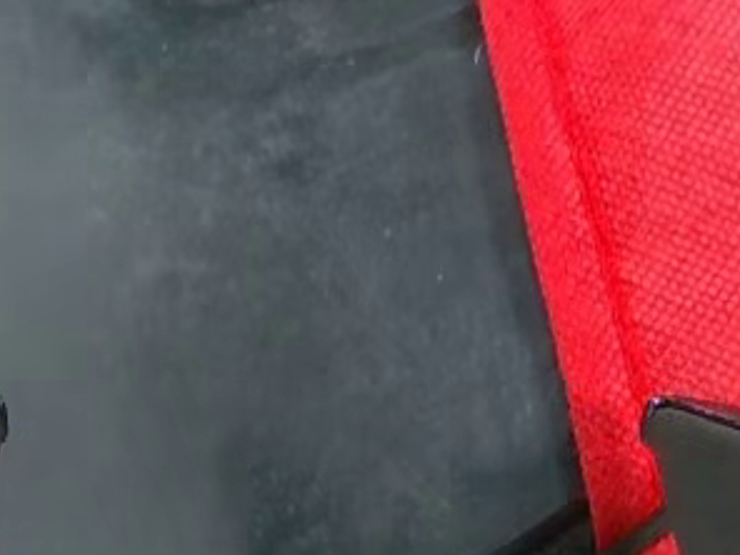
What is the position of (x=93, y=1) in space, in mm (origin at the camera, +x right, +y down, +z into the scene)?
(-48, -48, 170)

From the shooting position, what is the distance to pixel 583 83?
0.460 ft

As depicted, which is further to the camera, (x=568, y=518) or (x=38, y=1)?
(x=38, y=1)

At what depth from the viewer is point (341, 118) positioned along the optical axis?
155mm

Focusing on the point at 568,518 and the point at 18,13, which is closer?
the point at 568,518

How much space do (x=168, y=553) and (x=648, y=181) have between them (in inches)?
3.15

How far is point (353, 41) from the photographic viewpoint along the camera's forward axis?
0.527ft

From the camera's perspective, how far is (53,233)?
0.529ft

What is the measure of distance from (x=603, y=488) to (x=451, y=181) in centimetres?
4.9

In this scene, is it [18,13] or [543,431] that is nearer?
[543,431]

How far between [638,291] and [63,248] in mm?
90

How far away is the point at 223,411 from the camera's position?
13.9 cm

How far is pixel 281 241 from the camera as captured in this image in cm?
14.9

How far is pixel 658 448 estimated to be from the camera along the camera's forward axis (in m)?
0.101

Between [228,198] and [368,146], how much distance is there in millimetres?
23

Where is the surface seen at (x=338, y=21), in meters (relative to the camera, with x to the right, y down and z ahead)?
(-0.005, -0.041, 0.163)

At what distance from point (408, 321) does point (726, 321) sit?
0.039 meters

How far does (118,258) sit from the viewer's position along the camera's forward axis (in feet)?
0.512

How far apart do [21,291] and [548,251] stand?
0.084 m

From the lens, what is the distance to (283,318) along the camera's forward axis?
0.142 m

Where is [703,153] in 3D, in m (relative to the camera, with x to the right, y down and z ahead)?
(0.041, -0.015, 0.131)
